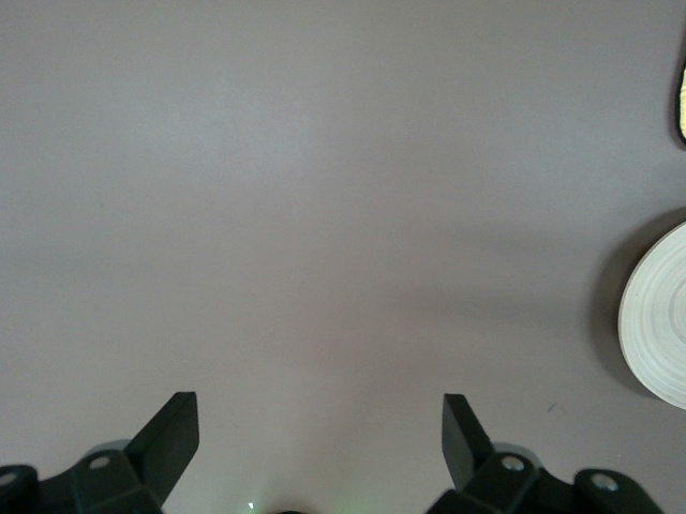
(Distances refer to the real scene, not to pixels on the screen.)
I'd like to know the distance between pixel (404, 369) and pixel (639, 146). about 45.7 cm
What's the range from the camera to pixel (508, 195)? about 58.3 cm
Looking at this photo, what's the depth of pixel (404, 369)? about 64.0 cm
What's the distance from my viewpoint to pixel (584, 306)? about 61.0 cm
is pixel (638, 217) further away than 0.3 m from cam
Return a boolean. true
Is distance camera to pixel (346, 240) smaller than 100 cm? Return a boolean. true
